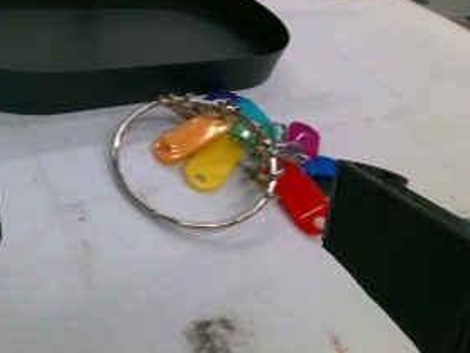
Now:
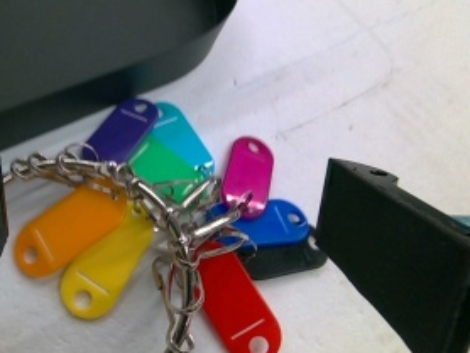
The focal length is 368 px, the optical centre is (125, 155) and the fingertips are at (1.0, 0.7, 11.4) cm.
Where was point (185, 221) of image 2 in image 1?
[269, 136]
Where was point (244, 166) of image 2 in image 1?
[300, 133]
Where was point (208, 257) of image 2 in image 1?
[284, 160]
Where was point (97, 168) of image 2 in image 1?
[210, 104]
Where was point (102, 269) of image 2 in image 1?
[211, 165]
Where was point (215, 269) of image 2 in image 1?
[287, 174]
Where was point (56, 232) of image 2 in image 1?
[182, 138]
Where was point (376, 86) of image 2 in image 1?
[392, 114]
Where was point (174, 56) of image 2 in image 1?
[248, 68]
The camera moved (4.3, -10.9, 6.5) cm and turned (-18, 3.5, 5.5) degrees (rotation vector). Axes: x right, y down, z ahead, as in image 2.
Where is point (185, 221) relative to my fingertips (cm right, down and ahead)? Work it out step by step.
In image 1: (269, 136)
Lens distortion: small
With the camera's turn undone = (269, 136) rotated by (18, -3.5, -5.5) degrees = (245, 2)
Disparity in y = 2 − 221 = -219 px
Pixels from centre = 2 − 155 = -153 px
Depth = (focal length × move down − pixels from centre × move ahead) / disparity = (368 × (-10.9) − (-153) × 6.5) / (-219) = (-4011.2 − (-994.5)) / (-219) = -3016.7 / (-219) = 13.8 cm
Right of the camera = (x − centre x) × depth / focal length = (185 − 125) × 13.8 / 368 = 2.2 cm
Down from the camera = (y − centre y) × depth / focal length = (221 − 155) × 13.8 / 368 = 2.5 cm
Offset = (right, down, depth) − fingertips = (2.2, 2.5, 13.8) − (1.0, 0.7, 11.4) = (1.2, 1.8, 2.4) cm
Between the fingers? no
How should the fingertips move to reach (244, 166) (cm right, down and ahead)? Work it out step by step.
In image 1: (300, 133)
Lens distortion: small
With the camera's turn undone = (300, 133) rotated by (18, -3.5, -5.5) degrees = (277, -4)
Disparity in y = -4 − 166 = -170 px
Pixels from centre = -4 − 155 = -159 px
Depth = (focal length × move down − pixels from centre × move ahead) / disparity = (368 × (-10.9) − (-159) × 6.5) / (-170) = (-4011.2 − (-1033.5)) / (-170) = -2977.7 / (-170) = 17.5 cm
Right of the camera = (x − centre x) × depth / focal length = (244 − 125) × 17.5 / 368 = 5.7 cm
Down from the camera = (y − centre y) × depth / focal length = (166 − 155) × 17.5 / 368 = 0.5 cm
Offset = (right, down, depth) − fingertips = (5.7, 0.5, 17.5) − (1.0, 0.7, 11.4) = (4.7, -0.2, 6.1) cm
Between the fingers? no
